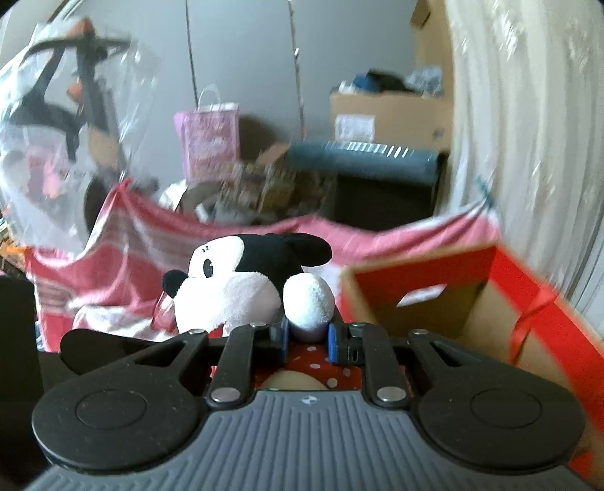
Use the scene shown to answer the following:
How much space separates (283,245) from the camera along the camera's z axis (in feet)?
0.569

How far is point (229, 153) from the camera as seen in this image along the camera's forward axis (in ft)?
3.172

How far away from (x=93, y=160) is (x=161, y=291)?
31.7 centimetres

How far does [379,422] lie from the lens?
1.83 inches

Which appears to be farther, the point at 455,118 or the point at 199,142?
the point at 199,142

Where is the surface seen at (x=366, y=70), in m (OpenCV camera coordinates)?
(0.197, -0.590, 0.831)

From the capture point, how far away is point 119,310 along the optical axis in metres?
0.497

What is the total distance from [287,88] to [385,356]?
3.479 feet

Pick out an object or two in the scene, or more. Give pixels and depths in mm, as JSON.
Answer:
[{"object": "pink striped cloth", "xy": [125, 242], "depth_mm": 498}, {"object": "red ribbon handle", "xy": [528, 313], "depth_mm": 301}, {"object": "cardboard carton", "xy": [388, 117], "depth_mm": 562}, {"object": "red box", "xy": [415, 294], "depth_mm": 394}, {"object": "pink gift bag", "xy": [210, 140], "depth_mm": 927}]

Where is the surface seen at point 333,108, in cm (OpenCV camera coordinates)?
(5.4, -30.1, 58.7)

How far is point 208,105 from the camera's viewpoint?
1.052 meters

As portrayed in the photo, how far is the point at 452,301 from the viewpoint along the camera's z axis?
1.422 feet

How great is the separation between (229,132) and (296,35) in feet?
1.452

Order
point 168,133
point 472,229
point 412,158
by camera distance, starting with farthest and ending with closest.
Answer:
point 168,133 > point 412,158 > point 472,229

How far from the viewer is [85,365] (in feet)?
0.352

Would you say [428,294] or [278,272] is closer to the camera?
[278,272]

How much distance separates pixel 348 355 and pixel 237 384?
4.2 centimetres

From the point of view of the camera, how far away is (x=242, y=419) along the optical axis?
0.154 feet
